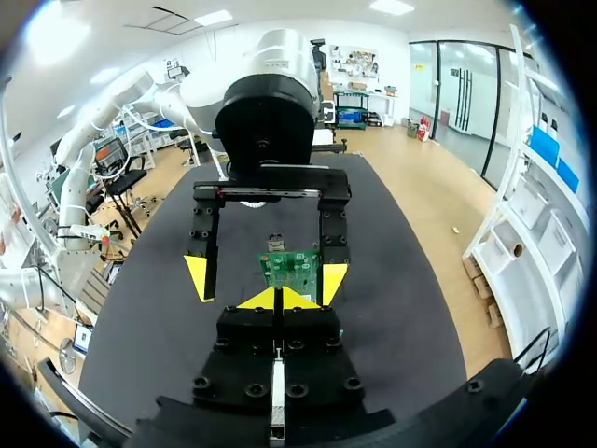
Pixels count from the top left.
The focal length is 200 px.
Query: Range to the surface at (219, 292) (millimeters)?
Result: 304
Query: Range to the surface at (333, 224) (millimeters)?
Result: 150
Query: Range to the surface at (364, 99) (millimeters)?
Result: 3082
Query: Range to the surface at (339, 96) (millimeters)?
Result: 3040
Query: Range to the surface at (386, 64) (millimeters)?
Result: 2682
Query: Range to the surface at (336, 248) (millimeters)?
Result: 140
